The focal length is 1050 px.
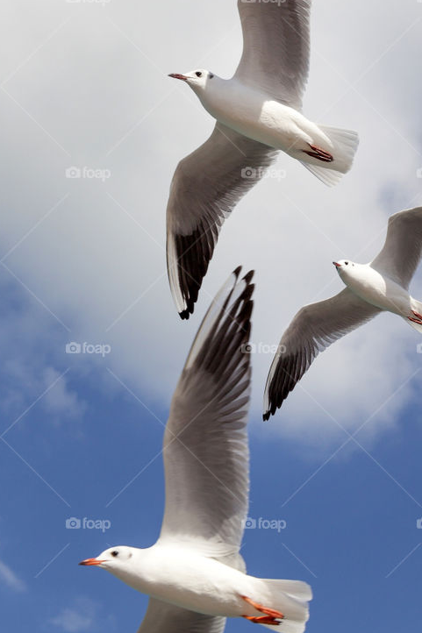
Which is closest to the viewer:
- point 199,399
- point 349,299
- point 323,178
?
point 199,399

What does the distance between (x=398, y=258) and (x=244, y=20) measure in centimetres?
299

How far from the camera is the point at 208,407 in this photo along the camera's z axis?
697 centimetres

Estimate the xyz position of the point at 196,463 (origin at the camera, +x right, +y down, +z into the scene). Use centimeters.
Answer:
(-10, 98, 705)

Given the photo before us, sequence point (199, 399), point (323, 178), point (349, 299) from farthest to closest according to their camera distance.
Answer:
point (349, 299) > point (323, 178) > point (199, 399)

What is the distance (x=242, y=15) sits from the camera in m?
9.40

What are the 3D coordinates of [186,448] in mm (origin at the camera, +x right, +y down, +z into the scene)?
(-164, 878, 7012)

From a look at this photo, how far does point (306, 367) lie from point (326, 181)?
109 inches

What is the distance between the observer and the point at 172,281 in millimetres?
10867

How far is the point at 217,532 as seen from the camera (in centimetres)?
730

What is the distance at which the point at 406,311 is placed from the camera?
10.8 m

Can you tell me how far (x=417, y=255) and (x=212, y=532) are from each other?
464cm

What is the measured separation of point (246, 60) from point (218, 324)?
3495mm

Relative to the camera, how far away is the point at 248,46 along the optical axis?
31.3 ft

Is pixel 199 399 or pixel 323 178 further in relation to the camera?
pixel 323 178

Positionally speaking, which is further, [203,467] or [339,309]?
[339,309]

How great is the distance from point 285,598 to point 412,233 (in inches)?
188

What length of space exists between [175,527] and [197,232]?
433 cm

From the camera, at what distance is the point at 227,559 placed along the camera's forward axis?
7307mm

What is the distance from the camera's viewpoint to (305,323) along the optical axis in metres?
11.6

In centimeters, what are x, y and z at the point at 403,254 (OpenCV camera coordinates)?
(198, -64, 1083)

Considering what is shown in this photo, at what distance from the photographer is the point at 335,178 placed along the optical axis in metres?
9.59
